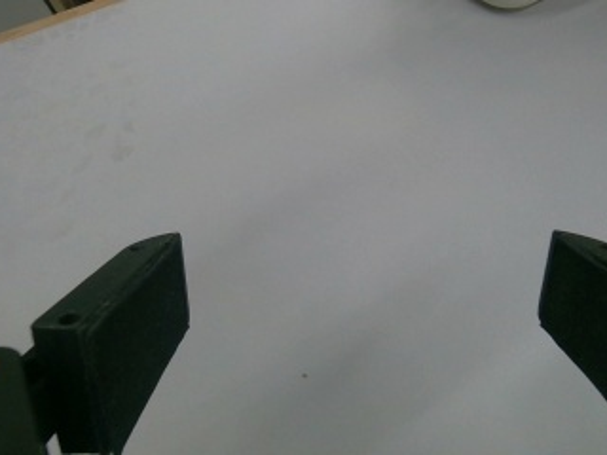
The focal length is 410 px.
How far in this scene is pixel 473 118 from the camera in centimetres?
21.7

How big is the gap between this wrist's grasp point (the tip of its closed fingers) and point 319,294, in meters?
0.062

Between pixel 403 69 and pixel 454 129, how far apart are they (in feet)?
0.194

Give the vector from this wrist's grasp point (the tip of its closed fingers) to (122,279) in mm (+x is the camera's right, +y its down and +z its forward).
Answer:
(-47, 2, -37)

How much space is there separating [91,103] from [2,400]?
253 millimetres

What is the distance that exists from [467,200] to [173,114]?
0.175 meters

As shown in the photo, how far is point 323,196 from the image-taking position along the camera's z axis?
0.658ft

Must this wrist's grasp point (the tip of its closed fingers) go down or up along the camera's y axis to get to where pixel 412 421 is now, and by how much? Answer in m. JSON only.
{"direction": "down", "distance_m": 0.059}

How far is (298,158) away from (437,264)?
0.091m

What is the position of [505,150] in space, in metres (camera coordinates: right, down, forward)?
(0.101, -0.038, 0.202)

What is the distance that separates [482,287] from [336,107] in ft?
0.425

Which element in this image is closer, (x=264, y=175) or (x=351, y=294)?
(x=351, y=294)

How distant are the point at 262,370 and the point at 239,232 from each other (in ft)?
0.218

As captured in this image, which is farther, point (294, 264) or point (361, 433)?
point (294, 264)

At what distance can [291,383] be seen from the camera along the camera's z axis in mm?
152

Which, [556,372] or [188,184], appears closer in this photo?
[556,372]

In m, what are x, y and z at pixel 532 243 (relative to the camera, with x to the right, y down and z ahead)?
(0.098, 0.007, 0.172)

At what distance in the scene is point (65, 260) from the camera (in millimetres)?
199

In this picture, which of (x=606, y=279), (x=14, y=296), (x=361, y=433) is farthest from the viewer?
(x=14, y=296)

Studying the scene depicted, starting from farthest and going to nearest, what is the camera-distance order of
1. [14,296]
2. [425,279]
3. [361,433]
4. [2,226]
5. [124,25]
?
[124,25] → [2,226] → [14,296] → [425,279] → [361,433]

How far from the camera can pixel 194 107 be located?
252mm

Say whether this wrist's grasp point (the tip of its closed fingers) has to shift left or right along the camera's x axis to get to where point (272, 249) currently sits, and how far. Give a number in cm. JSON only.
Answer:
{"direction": "left", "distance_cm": 2.8}

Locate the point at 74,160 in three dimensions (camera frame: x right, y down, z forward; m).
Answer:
(-0.130, -0.038, 0.239)

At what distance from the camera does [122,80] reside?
0.911ft

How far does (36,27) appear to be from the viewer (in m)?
0.371

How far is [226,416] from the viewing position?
0.149m

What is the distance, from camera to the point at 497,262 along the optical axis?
0.553 feet
